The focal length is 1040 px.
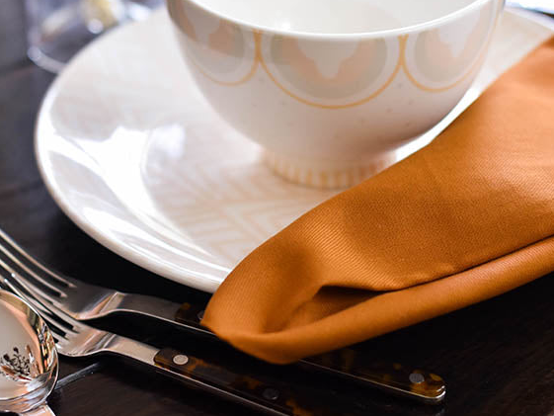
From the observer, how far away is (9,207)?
1.85ft

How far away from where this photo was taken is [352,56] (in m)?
0.48

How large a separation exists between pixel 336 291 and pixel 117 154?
18cm

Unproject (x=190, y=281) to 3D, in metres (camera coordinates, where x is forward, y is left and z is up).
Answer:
(0.47, 0.04, -0.03)

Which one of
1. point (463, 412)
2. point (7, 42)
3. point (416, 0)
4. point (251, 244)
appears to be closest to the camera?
point (463, 412)

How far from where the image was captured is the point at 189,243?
0.50 metres

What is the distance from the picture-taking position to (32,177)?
23.2 inches

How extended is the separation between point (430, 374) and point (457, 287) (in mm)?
39

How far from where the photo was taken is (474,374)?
45cm

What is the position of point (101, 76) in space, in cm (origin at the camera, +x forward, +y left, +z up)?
(63, 11, 8)

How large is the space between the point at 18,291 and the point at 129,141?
12cm

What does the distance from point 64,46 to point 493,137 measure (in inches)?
13.5

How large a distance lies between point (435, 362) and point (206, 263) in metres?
0.11

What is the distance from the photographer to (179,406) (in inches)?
17.1

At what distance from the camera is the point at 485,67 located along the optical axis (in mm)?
631

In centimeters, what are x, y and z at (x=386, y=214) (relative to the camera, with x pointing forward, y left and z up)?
(47, -5, 0)

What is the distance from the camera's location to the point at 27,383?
44cm

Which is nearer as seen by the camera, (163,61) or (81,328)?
(81,328)

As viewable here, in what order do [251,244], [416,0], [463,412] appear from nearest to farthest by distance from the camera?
[463,412] < [251,244] < [416,0]

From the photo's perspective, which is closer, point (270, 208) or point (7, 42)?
point (270, 208)

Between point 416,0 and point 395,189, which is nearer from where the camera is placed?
point 395,189

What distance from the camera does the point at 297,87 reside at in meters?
0.50

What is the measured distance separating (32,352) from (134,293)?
0.06m
